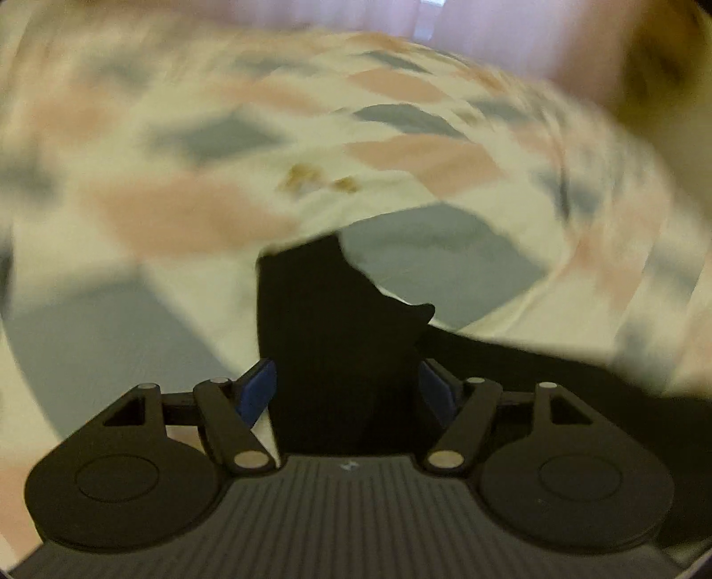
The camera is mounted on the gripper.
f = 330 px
Q1. Need depth of the spot at (x=284, y=392) from the camera.
1) 7 inches
2) 1 inch
3) 2 inches
4) 4 inches
A1. 1

Q2. What's the distance to the spot at (x=390, y=307) from the camera position?
1) 4 inches
2) 12 inches
3) 9 inches
4) 6 inches
A2. 3

Q3. Give the depth of the spot at (x=576, y=195) relative to the camera.
1) 16 inches
2) 23 inches
A3. 1

Q4. Is the spot at (x=333, y=405) nearer the camera than the spot at (x=398, y=290) is?
1) Yes
2) No
A4. 1

Q5. Need the farther of the spot at (x=244, y=52) and the spot at (x=551, y=72) from the camera.
1) the spot at (x=551, y=72)
2) the spot at (x=244, y=52)
A5. 1

Q6. Distance of the spot at (x=333, y=405) relative to the spot at (x=284, y=392)?
1) 1 inch
2) 2 inches
A6. 1

Q7. For the log: distance between the spot at (x=244, y=52) and the spot at (x=576, y=195)?
1) 12 inches
2) 24 inches
A7. 2

